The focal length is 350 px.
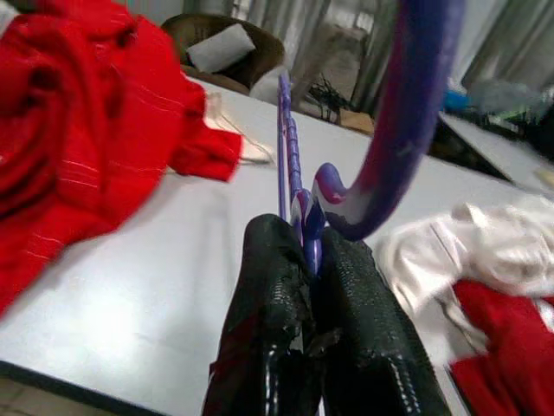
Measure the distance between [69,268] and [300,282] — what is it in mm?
251

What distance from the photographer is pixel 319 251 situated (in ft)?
0.253

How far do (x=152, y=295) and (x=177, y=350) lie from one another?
0.163ft

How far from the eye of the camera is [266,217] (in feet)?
0.278

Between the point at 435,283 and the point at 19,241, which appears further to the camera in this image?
the point at 435,283

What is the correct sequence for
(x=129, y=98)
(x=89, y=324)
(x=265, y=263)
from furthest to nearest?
(x=129, y=98) → (x=89, y=324) → (x=265, y=263)

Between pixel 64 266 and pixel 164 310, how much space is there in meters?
0.081

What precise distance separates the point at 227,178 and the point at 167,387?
0.884 feet

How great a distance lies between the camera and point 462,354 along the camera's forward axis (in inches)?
12.08

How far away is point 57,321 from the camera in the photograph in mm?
225

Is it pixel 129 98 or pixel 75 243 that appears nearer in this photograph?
pixel 75 243

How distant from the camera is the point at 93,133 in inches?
11.80

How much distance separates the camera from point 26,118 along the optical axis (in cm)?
28.1

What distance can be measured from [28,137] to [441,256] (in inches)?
14.70

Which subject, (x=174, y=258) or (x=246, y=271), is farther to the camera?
(x=174, y=258)

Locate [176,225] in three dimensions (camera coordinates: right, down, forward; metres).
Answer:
(-0.096, 0.018, 0.339)

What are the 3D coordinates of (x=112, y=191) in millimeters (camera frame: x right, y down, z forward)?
(-142, -13, 307)

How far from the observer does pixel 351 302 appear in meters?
0.062

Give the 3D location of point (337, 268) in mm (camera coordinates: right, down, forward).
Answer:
(12, 12, 69)

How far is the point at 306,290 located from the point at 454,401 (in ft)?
0.874

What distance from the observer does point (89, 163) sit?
0.286m

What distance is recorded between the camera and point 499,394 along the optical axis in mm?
246

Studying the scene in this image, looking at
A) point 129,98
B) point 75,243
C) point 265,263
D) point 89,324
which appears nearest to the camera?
point 265,263
